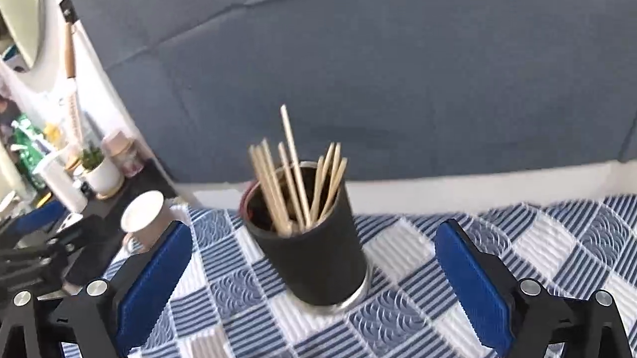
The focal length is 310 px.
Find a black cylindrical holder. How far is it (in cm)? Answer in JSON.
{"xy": [322, 266], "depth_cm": 28.2}
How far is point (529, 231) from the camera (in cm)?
32.1
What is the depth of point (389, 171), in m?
0.463
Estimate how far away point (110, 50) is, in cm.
47.6
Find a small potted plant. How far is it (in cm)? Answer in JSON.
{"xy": [101, 172], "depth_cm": 54.3}
